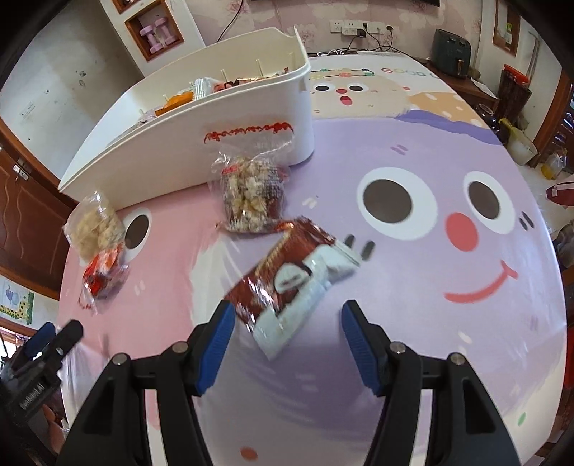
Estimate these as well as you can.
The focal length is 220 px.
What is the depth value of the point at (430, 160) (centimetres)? Close to 15.9 centimetres.
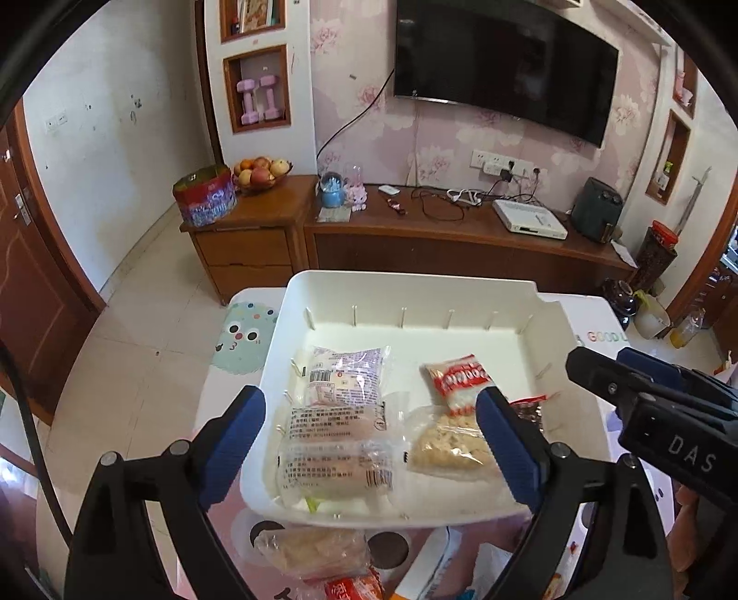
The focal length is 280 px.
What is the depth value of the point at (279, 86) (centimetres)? Close to 88.3 centimetres.
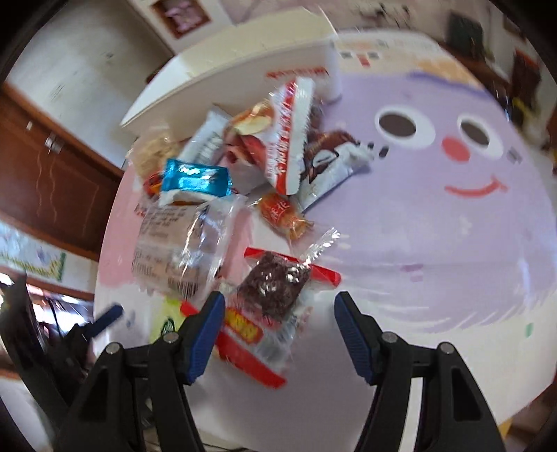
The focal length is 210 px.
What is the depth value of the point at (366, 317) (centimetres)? Close to 8.7 centimetres.
